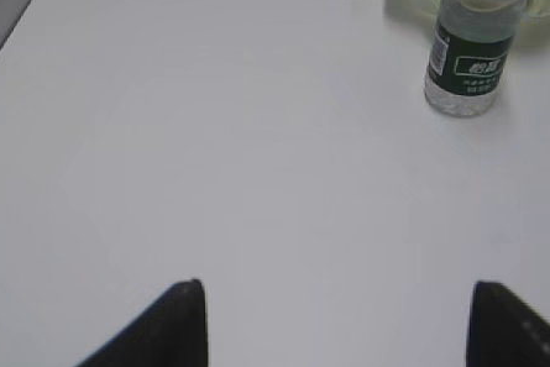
Is the bottle @ column 478, row 24 left or right of the gripper, and by how much?
=> right 10.6 centimetres
Seen from my wrist camera, is the bottle @ column 478, row 24 above or below my line, and how far?
=> up 0.9 centimetres
gripper pushed 20 centimetres where it points... still short of the bottle @ column 478, row 24?
=> yep
